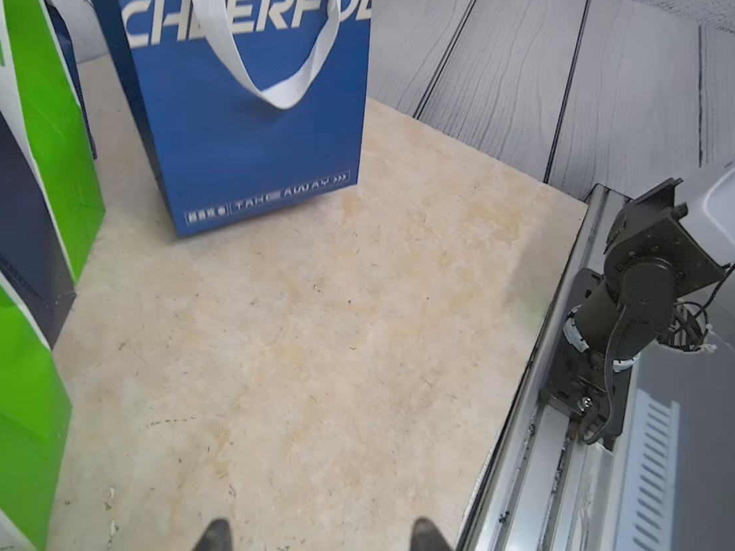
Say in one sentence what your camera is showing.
A blue paper bag with white handles and some green and dark blue bags stand on a beige, stone-like tabletop, with a dark mechanical device mounted on a rail at the right.
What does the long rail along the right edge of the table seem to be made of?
It seems to be made of metal, probably aluminium.
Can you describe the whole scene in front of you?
I'm looking down at a beige, marbled surface with a blue bag standing at the back and green and dark blue bags along the left side. On the right, a black and white mechanical device with some wiring is mounted on a metal rail, and grey wood-look planks are visible behind. The tips of two dark gripper fingers show at the bottom edge, and the middle of the surface is clear.
Estimate the gripper-frame move that brings the fingertips to the takeout bag at (247, 132). [cm] Roughly is fine.
5 centimeters left / 2 centimeters up / 32 centimeters forward
